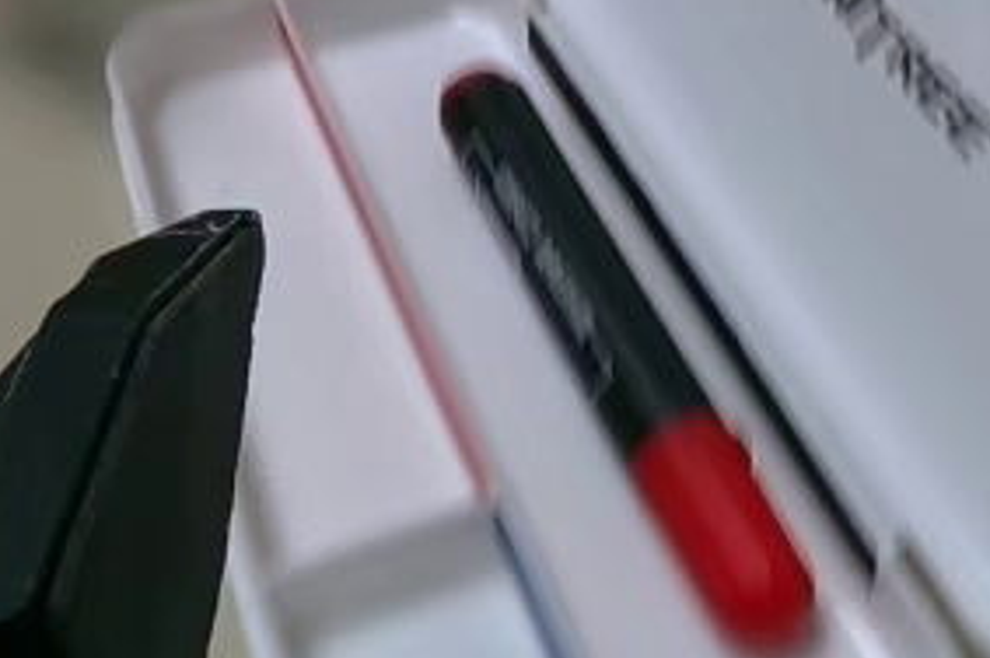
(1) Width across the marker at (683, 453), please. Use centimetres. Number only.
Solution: 1.5
